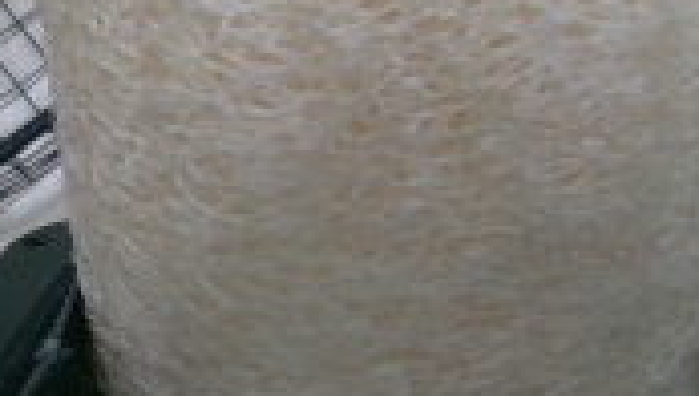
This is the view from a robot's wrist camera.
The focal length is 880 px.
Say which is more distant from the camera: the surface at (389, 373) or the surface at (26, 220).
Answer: The surface at (26, 220)
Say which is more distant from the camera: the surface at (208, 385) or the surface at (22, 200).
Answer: The surface at (22, 200)
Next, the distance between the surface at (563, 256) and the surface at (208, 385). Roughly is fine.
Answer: Roughly 3 centimetres
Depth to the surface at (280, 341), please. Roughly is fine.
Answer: Roughly 6 centimetres
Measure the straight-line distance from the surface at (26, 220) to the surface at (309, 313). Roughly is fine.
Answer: Roughly 21 centimetres
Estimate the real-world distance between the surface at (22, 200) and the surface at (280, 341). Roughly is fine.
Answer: Roughly 21 centimetres
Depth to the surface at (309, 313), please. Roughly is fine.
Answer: Roughly 6 centimetres
